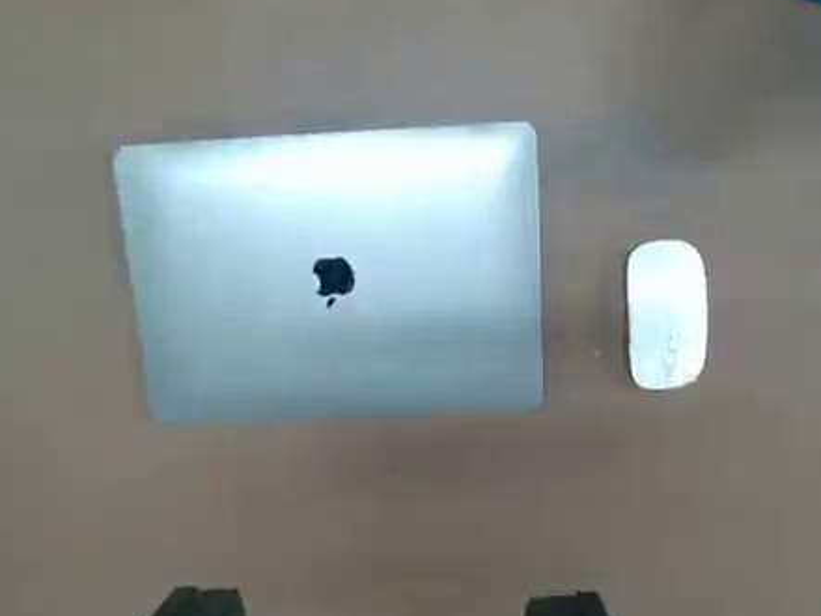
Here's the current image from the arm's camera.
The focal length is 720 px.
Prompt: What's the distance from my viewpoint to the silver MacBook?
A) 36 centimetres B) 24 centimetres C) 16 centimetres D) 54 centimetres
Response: D

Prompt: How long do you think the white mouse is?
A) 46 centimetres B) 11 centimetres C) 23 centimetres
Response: B

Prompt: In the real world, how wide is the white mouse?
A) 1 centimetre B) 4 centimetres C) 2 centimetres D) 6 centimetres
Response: D

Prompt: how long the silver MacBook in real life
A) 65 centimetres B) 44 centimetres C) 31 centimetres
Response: C

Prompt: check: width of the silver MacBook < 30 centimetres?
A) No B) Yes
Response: B

